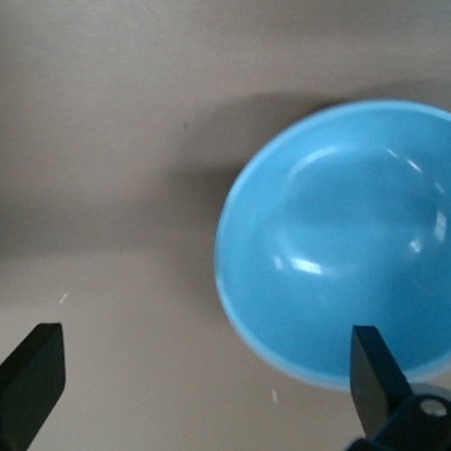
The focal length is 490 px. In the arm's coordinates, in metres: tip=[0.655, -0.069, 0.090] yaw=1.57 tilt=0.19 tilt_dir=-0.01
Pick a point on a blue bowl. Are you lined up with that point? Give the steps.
Blue bowl: pixel (377, 241)
Spot straight below the gripper: (214, 272)
Error right in the picture: about 0.083 m
Error up in the picture: about -0.003 m
Picture right, in the arm's axes = (cos(yaw), sin(yaw)) = (cos(1.57), sin(1.57)) = (0.001, 1.000)
Picture up, in the arm's axes = (-sin(yaw), cos(yaw)) = (-1.000, 0.001)
Move = error right * picture right + error up * picture up = 0.083 * (0.001, 1.000) + (-0.003) * (-1.000, 0.001) = (0.003, 0.083) m
Target = tip + move = (0.655, -0.069) + (0.003, 0.083) = (0.658, 0.014) m
Length of the move = sqrt(0.003^2 + 0.083^2) = 0.083 m
Lined up (within 0.02 m)? 0.083 >= 0.02, so no
